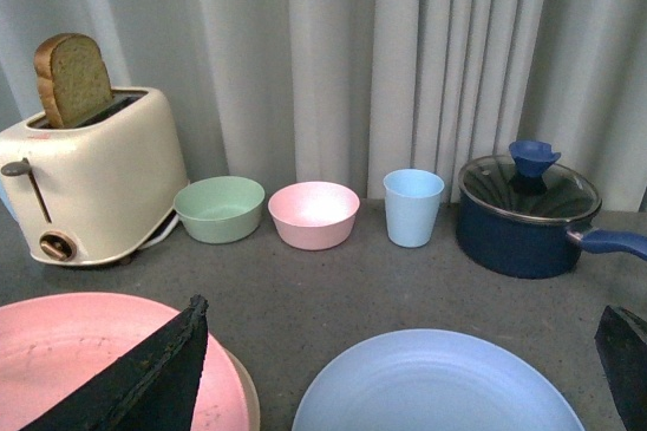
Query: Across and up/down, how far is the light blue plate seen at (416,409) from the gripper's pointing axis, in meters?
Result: Move 0.038 meters to the right and 0.267 meters down.
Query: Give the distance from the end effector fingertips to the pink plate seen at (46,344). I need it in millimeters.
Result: 383 millimeters in a straight line.
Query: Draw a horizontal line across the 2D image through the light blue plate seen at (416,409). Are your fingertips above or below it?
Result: The fingertips appear above the light blue plate seen at (416,409) in the 2D image.
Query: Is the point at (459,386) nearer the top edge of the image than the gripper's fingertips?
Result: No.
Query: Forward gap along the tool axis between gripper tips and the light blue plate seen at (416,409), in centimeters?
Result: Approximately 18.1 centimeters.
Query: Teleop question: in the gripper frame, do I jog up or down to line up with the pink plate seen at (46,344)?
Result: For pointing at the pink plate seen at (46,344), the required vertical shift in the end effector's frame is down.
